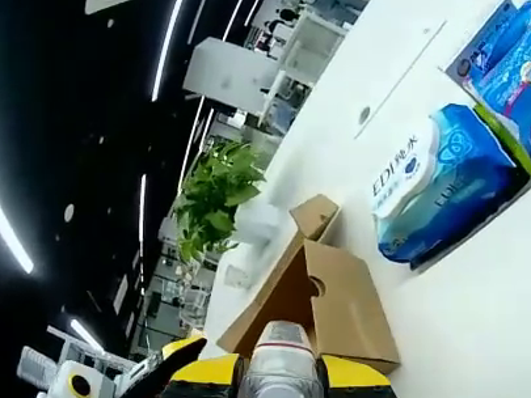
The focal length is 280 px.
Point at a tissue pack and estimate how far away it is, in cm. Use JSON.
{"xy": [450, 174], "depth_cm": 18.0}
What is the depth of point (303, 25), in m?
1.401
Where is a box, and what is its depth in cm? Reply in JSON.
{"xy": [319, 286], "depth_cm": 27.2}
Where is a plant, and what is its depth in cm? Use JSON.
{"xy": [222, 181], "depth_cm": 73.5}
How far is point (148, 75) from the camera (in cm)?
328.7
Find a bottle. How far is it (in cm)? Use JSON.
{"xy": [281, 393], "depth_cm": 8.6}
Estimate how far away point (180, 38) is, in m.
3.793
